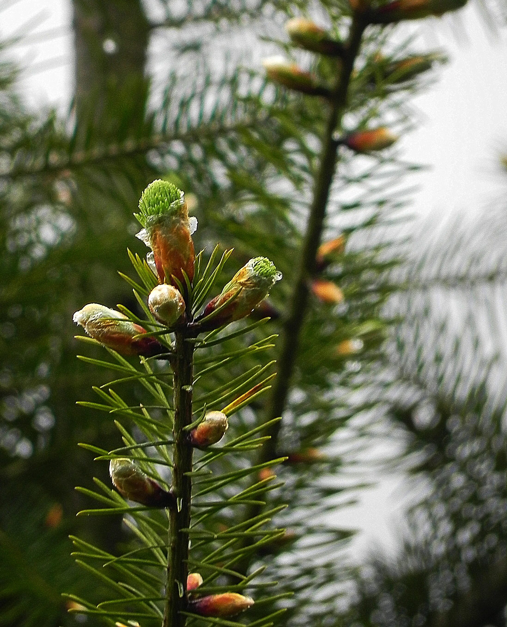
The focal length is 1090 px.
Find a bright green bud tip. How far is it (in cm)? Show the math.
Position in the image: (159, 200)
Edges: (135, 215), (178, 188)
Size in pixels = √((178 − 135)² + (215 − 188)²) = 51 px
Actual size ≈ 1.2 cm
Depth = focal length × actual size / size in pixels = 1090 × 1.2 / 51 = 25.6 cm
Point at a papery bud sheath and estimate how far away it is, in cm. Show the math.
Position in the image: (116, 330)
Edges: (76, 311), (160, 353)
Size in pixels = √((160 − 76)² + (353 − 311)²) = 94 px
Actual size ≈ 2.2 cm
Depth = focal length × actual size / size in pixels = 1090 × 2.2 / 94 = 25.5 cm
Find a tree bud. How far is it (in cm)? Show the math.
Position in the image: (168, 229)
Edges: (155, 180), (183, 283)
Size in pixels = √((183 − 155)² + (283 − 180)²) = 107 px
Actual size ≈ 2.5 cm
Depth = focal length × actual size / size in pixels = 1090 × 2.5 / 107 = 25.5 cm
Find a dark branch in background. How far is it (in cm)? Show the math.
Position in the image: (309, 254)
Edges: (241, 570), (358, 21)
Size in pixels = √((358 − 241)² + (570 − 21)²) = 561 px
Actual size ≈ 20.7 cm
Depth = focal length × actual size / size in pixels = 1090 × 20.7 / 561 = 40.2 cm
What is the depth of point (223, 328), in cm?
26.3
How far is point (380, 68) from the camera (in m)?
0.42
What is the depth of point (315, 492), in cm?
45.8
